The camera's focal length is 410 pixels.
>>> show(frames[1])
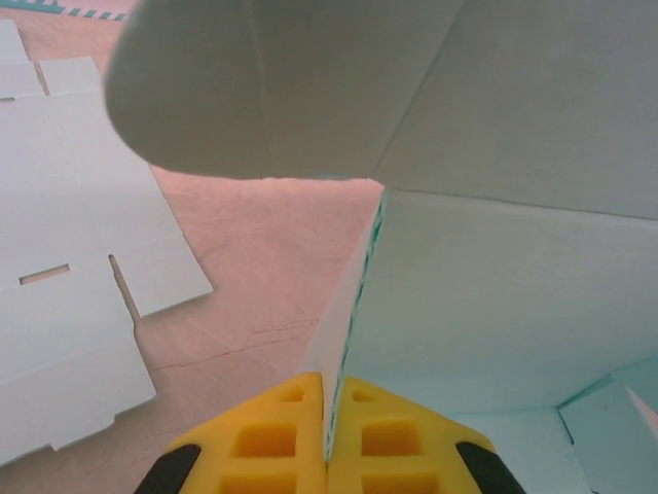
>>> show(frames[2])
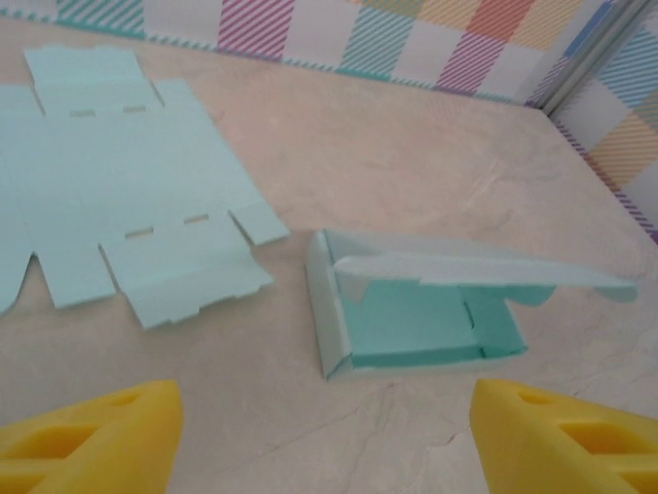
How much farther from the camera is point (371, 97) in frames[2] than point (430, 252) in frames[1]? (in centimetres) 46.1 cm
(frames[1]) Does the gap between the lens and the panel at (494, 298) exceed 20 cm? nope
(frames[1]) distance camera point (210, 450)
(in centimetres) approximately 6.2 cm
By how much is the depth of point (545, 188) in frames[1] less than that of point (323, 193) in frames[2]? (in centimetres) 32.4 cm
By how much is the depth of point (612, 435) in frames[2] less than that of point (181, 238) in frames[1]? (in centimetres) 14.9 cm
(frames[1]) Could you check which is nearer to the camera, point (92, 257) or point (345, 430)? point (345, 430)
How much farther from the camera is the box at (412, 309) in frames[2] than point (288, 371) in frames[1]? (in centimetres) 15.8 cm
